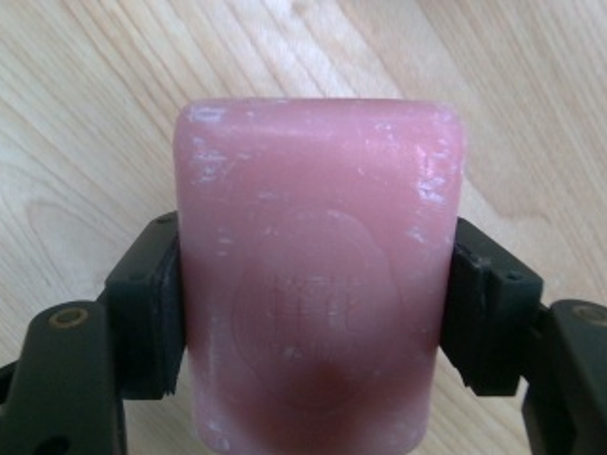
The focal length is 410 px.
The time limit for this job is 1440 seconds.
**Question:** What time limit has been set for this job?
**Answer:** The time limit for this job is 1440 seconds.

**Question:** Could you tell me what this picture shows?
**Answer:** A bar with rounded corners and an embossed oval is held between two gripper fingers above a wood-grain surface.

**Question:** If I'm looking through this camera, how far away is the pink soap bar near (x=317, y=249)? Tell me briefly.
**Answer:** Roughly 7.3 centimetres from the viewpoint.

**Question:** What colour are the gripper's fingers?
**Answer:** Black

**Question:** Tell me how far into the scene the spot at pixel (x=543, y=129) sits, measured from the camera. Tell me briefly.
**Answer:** Around 13.1 centimetres.

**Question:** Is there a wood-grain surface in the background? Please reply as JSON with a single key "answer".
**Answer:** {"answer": "yes"}

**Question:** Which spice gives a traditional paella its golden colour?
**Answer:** Saffron

